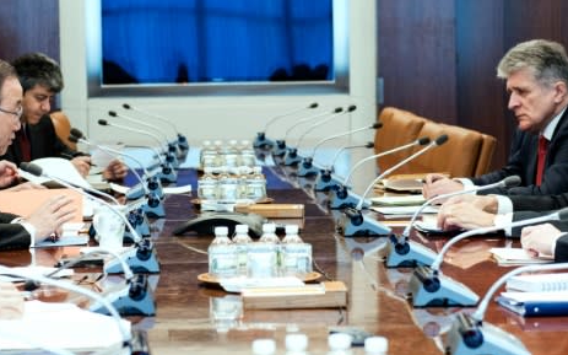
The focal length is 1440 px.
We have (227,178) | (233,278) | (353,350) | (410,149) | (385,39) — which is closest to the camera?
(353,350)

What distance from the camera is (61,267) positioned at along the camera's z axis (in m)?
3.43

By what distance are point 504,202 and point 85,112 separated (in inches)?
197

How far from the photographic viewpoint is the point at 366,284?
126 inches

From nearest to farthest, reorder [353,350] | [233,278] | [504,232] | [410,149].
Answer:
[353,350], [233,278], [504,232], [410,149]

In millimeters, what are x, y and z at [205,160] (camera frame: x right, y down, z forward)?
(-352, -77, 6464)

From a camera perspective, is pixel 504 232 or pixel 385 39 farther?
pixel 385 39

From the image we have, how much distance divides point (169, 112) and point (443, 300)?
259 inches

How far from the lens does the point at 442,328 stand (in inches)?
104

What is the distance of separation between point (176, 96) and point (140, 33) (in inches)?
18.6

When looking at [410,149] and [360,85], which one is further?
[360,85]

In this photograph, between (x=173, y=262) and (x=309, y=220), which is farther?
(x=309, y=220)

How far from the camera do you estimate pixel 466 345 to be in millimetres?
2325

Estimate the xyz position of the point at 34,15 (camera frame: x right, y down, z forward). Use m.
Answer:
(-1.58, -1.02, 9.11)

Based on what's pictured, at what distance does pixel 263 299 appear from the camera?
290cm

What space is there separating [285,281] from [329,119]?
607 centimetres

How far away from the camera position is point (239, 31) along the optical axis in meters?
9.56

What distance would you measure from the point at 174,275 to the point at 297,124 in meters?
5.74

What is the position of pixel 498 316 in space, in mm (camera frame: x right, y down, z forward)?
(421, 272, 2826)

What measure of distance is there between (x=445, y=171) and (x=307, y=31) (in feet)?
10.3

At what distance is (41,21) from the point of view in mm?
9108

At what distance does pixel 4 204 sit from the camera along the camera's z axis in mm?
4612

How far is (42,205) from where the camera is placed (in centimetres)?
408
